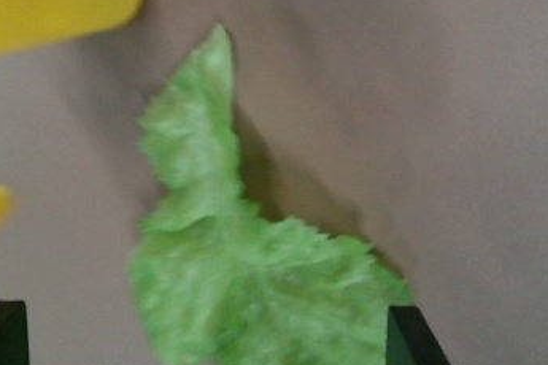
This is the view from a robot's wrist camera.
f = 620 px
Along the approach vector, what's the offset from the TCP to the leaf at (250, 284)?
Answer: The leaf at (250, 284) lies ahead of the gripper tips, along the gripper axis, by 9 cm.
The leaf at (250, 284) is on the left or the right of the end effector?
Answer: Relative to my fingers, the leaf at (250, 284) is on my right.
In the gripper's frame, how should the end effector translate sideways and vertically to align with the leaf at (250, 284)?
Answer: To line the gripper up with the leaf at (250, 284) in its own frame, it should move 1 cm right and 3 cm down.
